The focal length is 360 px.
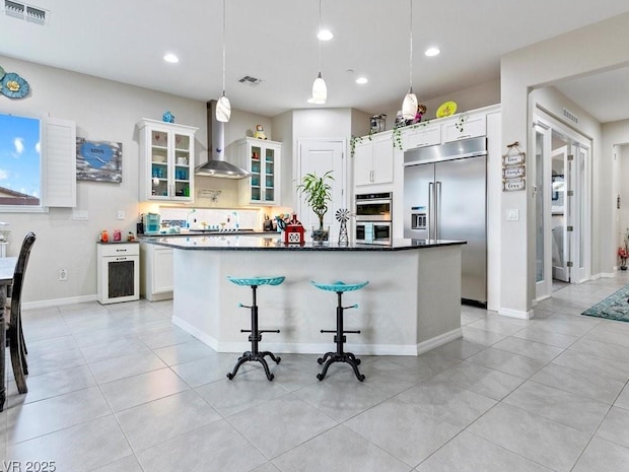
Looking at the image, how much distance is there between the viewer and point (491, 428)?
1.84 metres

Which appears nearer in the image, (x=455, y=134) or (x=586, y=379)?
(x=586, y=379)

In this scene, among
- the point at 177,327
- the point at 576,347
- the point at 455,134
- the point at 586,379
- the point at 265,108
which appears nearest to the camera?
the point at 586,379

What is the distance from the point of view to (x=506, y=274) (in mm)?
4087

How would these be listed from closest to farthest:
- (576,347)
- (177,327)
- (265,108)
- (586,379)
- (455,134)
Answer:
1. (586,379)
2. (576,347)
3. (177,327)
4. (455,134)
5. (265,108)

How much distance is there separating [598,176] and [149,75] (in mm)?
7630

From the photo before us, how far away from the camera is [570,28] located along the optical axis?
3.49 m

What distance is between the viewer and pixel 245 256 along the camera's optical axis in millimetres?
2919

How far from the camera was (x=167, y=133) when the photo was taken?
5.11 metres

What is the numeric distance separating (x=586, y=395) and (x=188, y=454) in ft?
7.68

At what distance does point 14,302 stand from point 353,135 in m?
5.04

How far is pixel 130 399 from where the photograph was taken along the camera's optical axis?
2160 millimetres

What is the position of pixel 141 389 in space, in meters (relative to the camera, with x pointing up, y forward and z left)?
(-0.99, 2.29, 1.12)

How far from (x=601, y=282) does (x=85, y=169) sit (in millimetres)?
8195

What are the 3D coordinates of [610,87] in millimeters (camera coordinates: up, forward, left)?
(2041, 4891, -4073)

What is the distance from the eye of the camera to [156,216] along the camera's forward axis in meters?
5.15

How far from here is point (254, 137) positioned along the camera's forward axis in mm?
6244

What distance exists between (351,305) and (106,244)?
3473 mm

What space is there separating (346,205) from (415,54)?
8.48ft

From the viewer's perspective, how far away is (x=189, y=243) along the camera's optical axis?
3071mm

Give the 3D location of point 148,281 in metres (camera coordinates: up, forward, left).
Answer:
(-0.61, 4.76, 2.22)

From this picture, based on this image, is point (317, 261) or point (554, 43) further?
point (554, 43)
